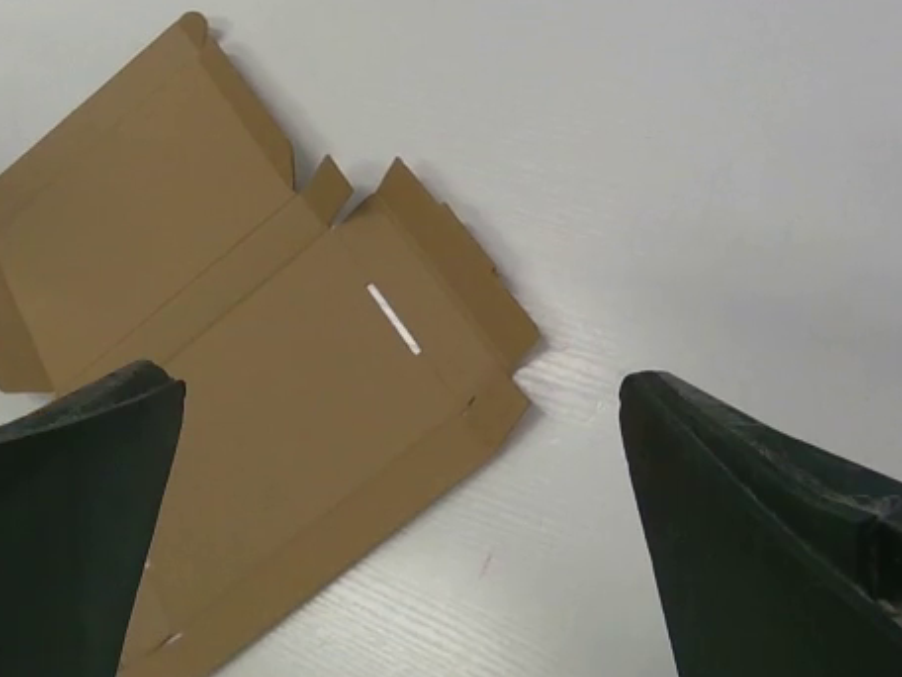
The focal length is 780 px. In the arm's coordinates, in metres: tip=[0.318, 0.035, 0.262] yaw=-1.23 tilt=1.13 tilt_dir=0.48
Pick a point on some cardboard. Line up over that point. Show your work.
Cardboard: pixel (347, 353)
Going straight down, the gripper lands at: (548, 439)
Gap right in the image ≈ -0.108 m
Gap up in the image ≈ 0.047 m
Image right, in the arm's axes = (cos(yaw), sin(yaw)) = (cos(-1.23), sin(-1.23)) = (0.334, -0.942)
Image up, in the arm's axes = (-sin(yaw), cos(yaw)) = (0.942, 0.334)
Move = gap right × image right + gap up × image up = -0.108 × (0.334, -0.942) + 0.047 × (0.942, 0.334) = (0.008, 0.117) m
New position = tip + move = (0.318, 0.035) + (0.008, 0.117) = (0.326, 0.152) m
Distance to move = √(0.008² + 0.117²) = 0.117 m
Lined up before moving (within 0.02 m)? 0.117 ≥ 0.02, so no
